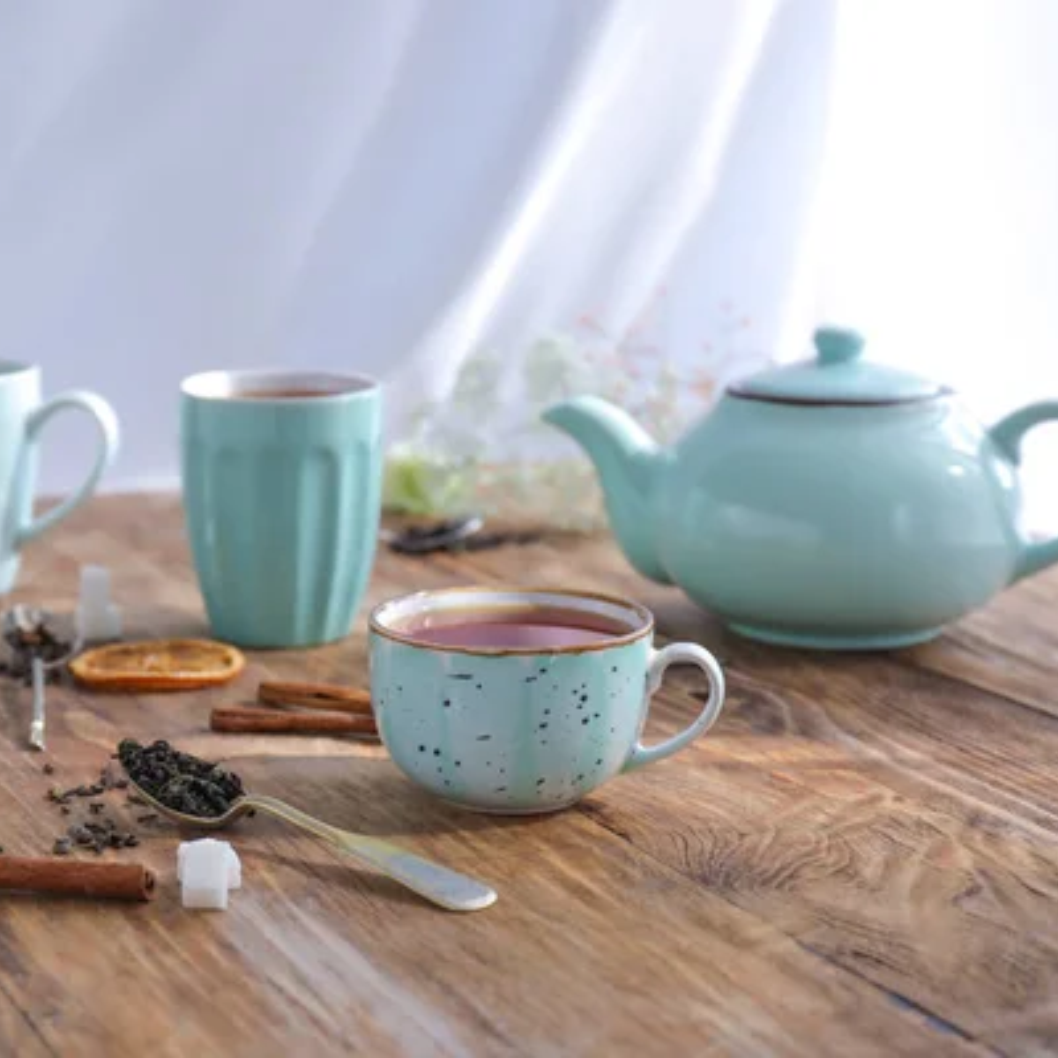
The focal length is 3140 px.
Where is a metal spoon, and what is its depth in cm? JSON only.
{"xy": [350, 845], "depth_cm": 99.1}
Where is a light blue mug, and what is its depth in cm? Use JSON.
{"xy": [522, 694], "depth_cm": 100.4}
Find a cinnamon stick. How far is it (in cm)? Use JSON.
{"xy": [9, 874], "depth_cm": 96.0}
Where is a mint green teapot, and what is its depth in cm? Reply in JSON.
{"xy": [834, 498], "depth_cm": 120.2}
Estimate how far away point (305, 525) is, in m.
1.241
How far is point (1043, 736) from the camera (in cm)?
112.5
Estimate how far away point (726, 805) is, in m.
1.042
